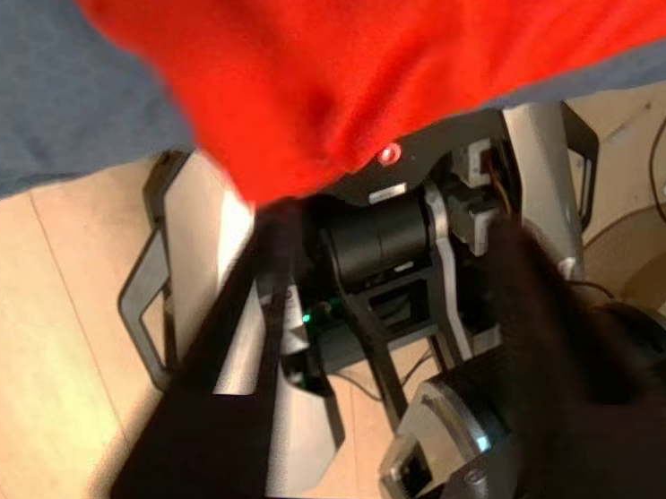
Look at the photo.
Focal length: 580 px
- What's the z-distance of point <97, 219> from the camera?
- 82.5 cm
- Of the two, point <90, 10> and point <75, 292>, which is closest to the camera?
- point <90, 10>
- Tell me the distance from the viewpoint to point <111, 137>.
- 18.5 cm
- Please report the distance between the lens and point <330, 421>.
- 76.9 cm
